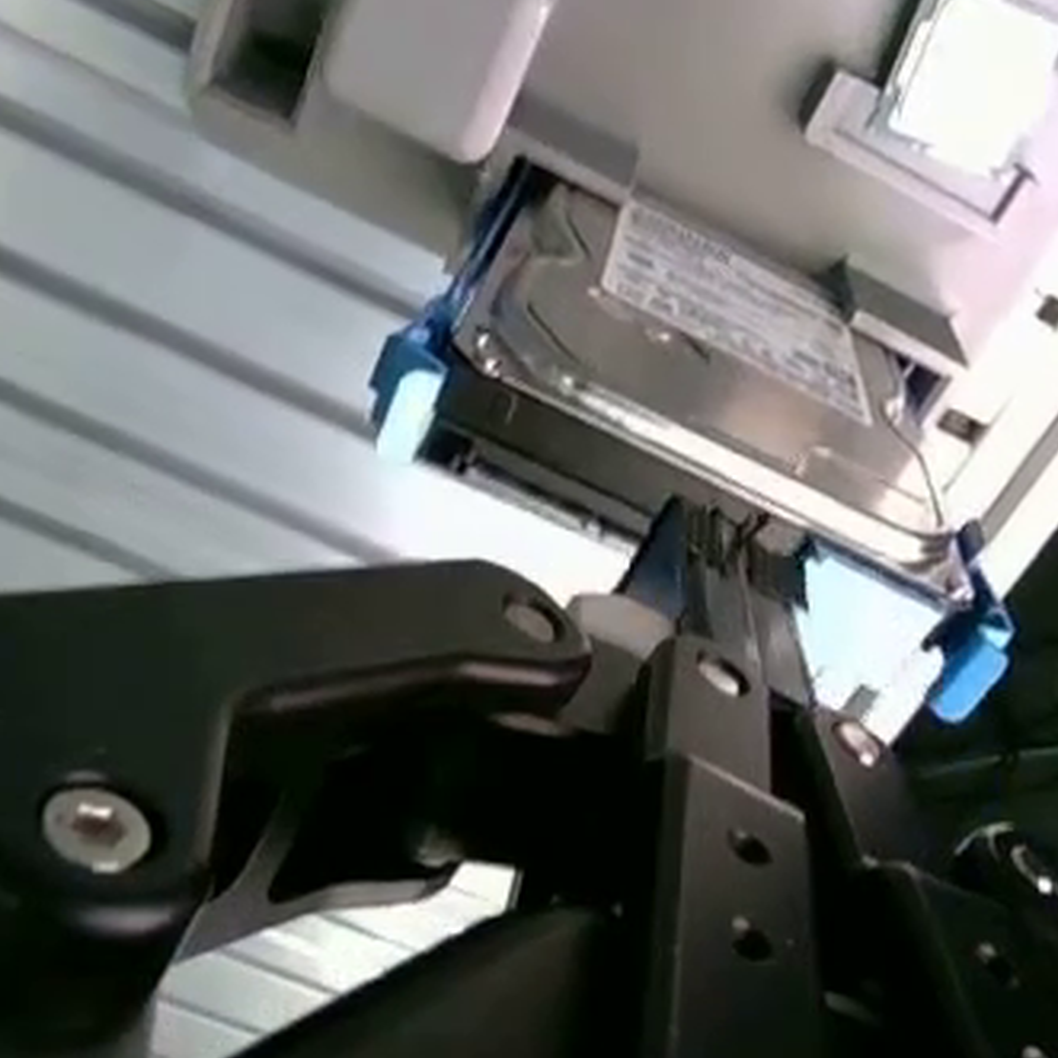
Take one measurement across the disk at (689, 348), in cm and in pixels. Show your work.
Actual span ≈ 8.9 cm
Edges: (499, 253), (914, 461)
Span in pixels = √((914 − 499)² + (461 − 253)²) = 464 px
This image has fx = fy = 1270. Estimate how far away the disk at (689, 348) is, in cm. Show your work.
Depth = focal length × actual span ÷ span in pixels = 1270 × 8.9 ÷ 464 = 24.4 cm
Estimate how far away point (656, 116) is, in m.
0.316
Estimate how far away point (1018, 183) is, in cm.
31.0
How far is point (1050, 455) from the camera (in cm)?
36.8
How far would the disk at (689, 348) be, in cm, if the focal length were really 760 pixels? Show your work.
Depth = focal length × actual span ÷ span in pixels = 760 × 8.9 ÷ 464 = 14.6 cm
